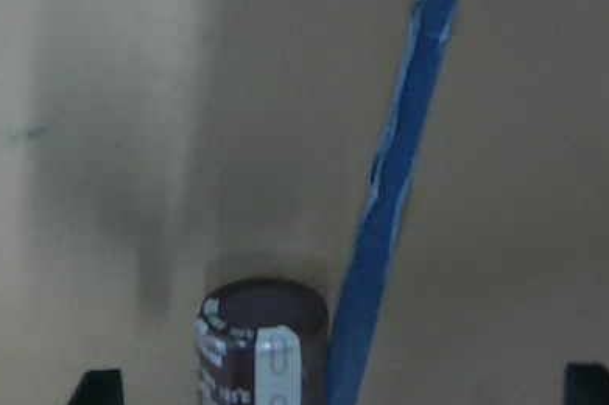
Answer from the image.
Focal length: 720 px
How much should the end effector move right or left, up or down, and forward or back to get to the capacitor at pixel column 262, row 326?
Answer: left: 1.7cm, up: 1.2cm, forward: 0.4cm
